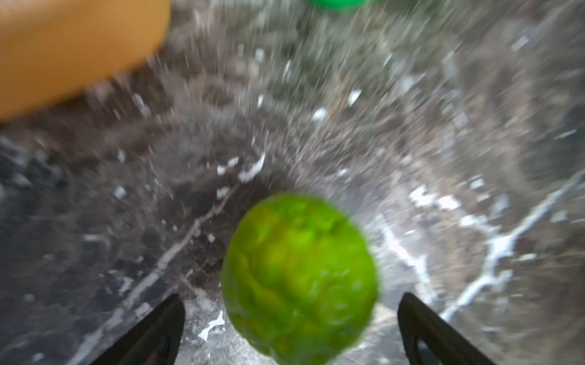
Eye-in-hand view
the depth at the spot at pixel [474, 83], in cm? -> 16.9
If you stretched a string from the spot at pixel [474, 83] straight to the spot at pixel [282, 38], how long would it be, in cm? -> 14.8
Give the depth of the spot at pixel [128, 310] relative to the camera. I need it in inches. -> 5.1
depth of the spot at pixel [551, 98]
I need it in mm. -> 179
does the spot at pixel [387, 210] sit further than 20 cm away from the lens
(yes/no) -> No.
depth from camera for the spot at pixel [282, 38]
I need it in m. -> 0.149
